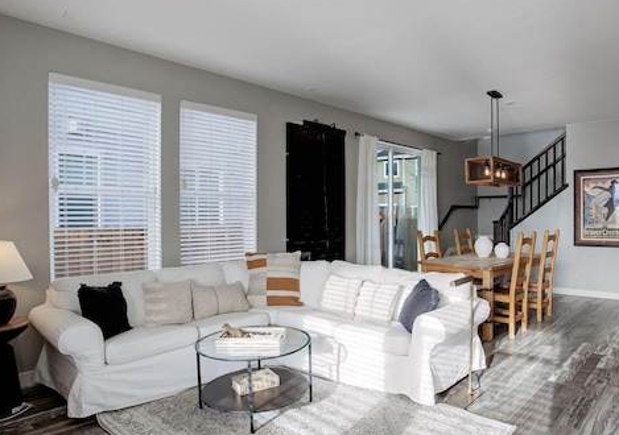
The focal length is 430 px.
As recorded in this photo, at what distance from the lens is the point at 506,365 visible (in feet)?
11.5

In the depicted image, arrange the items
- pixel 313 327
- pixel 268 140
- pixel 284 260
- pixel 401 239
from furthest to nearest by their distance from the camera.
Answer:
pixel 401 239, pixel 268 140, pixel 284 260, pixel 313 327

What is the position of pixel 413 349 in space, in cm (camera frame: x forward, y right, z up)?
(288, 73, -93)

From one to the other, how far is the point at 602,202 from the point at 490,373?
4.72 m

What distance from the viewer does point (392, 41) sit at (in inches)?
144

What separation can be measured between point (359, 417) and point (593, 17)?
10.9 feet

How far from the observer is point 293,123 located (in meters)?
5.37

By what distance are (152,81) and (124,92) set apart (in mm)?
316

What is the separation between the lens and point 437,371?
2.90 meters

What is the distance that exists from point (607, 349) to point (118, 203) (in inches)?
188

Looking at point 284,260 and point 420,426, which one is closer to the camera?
point 420,426

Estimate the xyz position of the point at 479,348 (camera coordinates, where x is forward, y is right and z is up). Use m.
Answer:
(3.27, 1.37, -1.06)

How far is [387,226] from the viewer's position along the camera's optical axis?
267 inches

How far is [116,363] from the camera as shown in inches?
115

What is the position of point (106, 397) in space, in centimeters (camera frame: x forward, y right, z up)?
(285, -132, -119)

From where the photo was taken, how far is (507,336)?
4.36m

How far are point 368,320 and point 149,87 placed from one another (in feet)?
9.70

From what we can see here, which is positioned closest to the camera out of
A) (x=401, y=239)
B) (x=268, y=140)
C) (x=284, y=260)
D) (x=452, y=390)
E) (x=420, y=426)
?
(x=420, y=426)

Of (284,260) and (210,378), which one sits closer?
(210,378)

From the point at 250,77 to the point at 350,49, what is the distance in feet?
4.34

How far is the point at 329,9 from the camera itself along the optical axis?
3.16 metres

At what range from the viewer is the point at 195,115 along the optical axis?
14.8 feet
